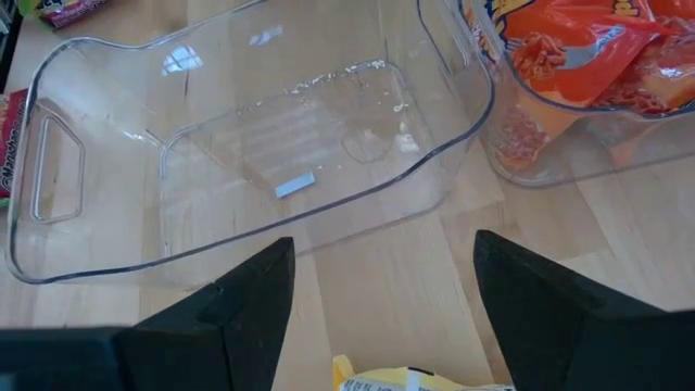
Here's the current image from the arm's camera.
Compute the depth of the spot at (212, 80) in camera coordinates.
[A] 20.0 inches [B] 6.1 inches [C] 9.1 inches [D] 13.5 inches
D

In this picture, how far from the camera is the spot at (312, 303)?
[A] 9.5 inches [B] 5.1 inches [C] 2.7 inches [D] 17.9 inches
A

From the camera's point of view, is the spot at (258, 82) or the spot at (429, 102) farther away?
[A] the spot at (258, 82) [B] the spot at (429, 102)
A

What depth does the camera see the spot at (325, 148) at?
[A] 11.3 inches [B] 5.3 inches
A

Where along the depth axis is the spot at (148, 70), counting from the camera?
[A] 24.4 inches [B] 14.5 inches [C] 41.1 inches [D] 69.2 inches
B

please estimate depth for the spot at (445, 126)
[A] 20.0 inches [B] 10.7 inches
B

